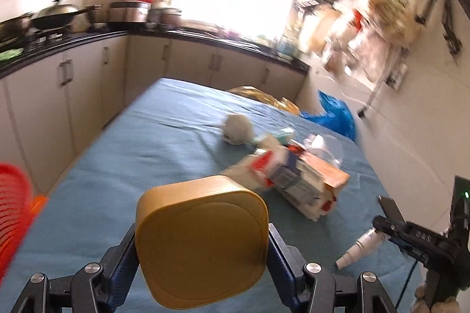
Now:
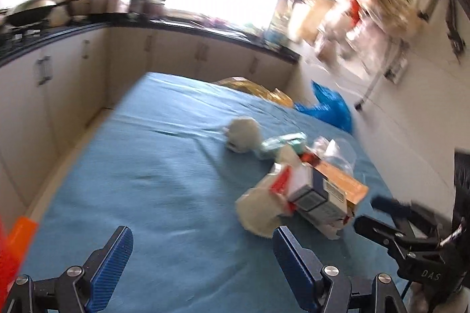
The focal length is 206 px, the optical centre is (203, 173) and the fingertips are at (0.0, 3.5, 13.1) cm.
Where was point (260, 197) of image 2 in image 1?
[240, 172]
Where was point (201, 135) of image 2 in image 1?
[201, 129]
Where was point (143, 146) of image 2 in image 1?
[150, 134]
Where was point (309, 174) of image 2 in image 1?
[285, 155]
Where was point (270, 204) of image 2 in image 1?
[248, 178]
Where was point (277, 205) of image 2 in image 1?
[255, 180]
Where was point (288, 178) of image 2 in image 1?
[268, 160]
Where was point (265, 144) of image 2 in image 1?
[257, 138]
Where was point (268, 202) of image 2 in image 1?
[247, 177]
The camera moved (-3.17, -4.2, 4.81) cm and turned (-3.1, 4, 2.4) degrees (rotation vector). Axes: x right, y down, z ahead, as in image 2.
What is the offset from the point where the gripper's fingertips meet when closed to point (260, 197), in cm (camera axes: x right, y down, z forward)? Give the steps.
In image 1: (240, 172)
Lens distortion: small
With the camera's turn undone = (240, 172) rotated by (3.1, -4, -2.4) degrees = (225, 160)
Parallax in y = 160 − 197 = -37 px
Pixels from centre = 160 − 173 = -13 px
Depth = (focal length × move down − pixels from centre × move ahead) ÷ parallax = (206 × (-4.2) − (-13) × 4.81) ÷ (-37) = (-865.2 − (-62.53)) ÷ (-37) = -802.67 ÷ (-37) = 21.7 cm
Right of the camera ≈ 6.3 cm
Down from the camera ≈ 2.6 cm
From the fingertips = (right, down, depth) − fingertips = (6.3, 2.6, 21.7) − (0.0, 3.5, 13.1) = (6.3, -0.9, 8.6) cm
Would the fingertips close on that exact spot? no
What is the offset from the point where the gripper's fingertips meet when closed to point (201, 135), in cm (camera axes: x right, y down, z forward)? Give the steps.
In image 1: (201, 129)
Lens distortion: small
With the camera's turn undone = (201, 129) rotated by (3.1, -4, -2.4) degrees = (184, 117)
Parallax in y = 117 − 135 = -18 px
Pixels from centre = 117 − 173 = -56 px
Depth = (focal length × move down − pixels from centre × move ahead) ÷ parallax = (206 × (-4.2) − (-56) × 4.81) ÷ (-18) = (-865.2 − (-269.36)) ÷ (-18) = -595.84 ÷ (-18) = 33.1 cm
Right of the camera = (x − centre x) × depth ÷ focal length = (201 − 203) × 33.1 ÷ 206 = -0.3 cm
Down from the camera = (y − centre y) × depth ÷ focal length = (135 − 173) × 33.1 ÷ 206 = -6.1 cm
From the fingertips = (right, down, depth) − fingertips = (-0.3, -6.1, 33.1) − (0.0, 3.5, 13.1) = (-0.3, -9.6, 20.0) cm
Would the fingertips close on that exact spot? no
